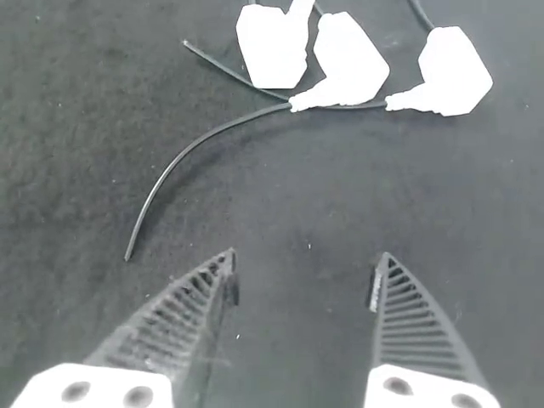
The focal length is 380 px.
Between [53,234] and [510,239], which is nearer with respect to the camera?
[53,234]

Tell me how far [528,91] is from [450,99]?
58 mm

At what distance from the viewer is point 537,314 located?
199 mm

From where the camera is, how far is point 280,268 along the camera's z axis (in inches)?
7.42

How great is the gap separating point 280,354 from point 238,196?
0.255 ft

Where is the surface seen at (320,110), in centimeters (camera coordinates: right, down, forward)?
(3.0, -5.0, 22.1)

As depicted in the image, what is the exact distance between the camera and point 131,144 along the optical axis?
0.201 meters

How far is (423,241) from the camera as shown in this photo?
0.665 feet

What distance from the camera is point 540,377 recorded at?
18.5 cm

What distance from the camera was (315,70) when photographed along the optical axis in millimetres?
227

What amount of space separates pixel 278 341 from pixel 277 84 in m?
0.136

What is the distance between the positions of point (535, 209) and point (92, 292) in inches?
9.30

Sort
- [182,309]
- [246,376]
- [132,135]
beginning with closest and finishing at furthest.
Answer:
[182,309] → [246,376] → [132,135]

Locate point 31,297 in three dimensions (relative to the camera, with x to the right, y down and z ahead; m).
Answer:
(-0.105, 0.044, 0.173)

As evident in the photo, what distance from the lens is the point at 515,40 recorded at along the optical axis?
0.255 meters

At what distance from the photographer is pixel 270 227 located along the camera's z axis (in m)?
0.195

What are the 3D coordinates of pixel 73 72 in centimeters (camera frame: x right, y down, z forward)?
(-10.5, -6.8, 21.0)

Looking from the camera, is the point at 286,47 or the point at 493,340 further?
the point at 286,47

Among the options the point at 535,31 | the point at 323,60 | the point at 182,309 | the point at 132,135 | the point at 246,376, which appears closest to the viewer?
the point at 182,309

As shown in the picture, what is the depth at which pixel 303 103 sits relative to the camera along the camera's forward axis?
21.8 centimetres

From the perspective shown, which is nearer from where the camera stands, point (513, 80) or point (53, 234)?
point (53, 234)

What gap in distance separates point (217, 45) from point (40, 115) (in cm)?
10.3

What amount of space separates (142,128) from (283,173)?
7.8cm
